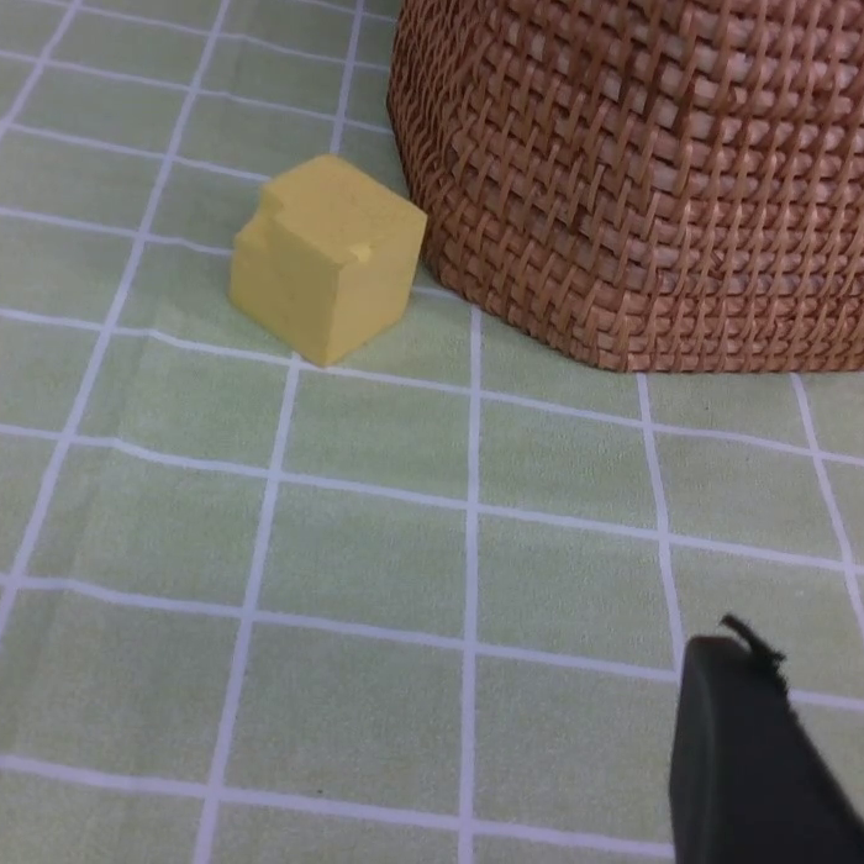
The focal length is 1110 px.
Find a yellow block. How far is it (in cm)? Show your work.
Location: (327, 257)
Edges: (276, 337), (377, 182)
Size in pixels = sqrt((377 - 276)^2 + (337 - 182)^2) = 185 px
True size ≈ 4.8 cm
Distance from the camera = focal length * true size / size in pixels = 1110 * 4.8 / 185 = 28.8 cm
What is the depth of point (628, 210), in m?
0.277
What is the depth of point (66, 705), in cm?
21.5
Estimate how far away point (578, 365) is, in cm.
31.6
